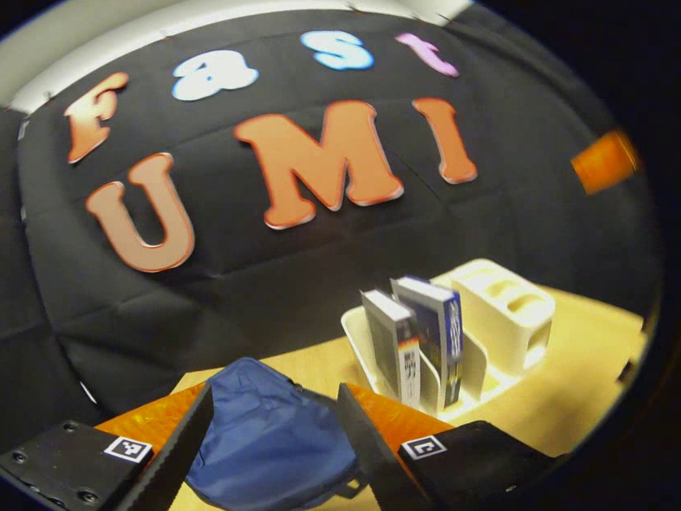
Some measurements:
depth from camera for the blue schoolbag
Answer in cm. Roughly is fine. 32 cm
